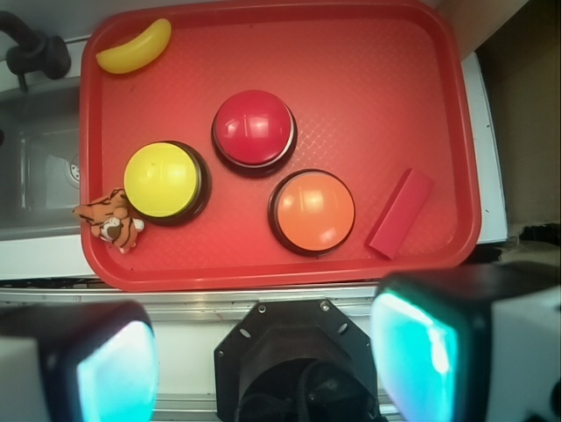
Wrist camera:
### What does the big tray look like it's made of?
Plastic

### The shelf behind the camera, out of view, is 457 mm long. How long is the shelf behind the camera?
457 mm

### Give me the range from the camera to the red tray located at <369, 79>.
Roughly 0.336 m from the viewpoint.

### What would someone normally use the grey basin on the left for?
Washing things

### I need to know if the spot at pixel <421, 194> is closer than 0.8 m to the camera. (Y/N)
Y.

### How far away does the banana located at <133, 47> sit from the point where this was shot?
I'd estimate 0.314 m.

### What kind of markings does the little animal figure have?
It has dark stripes on an orange body.

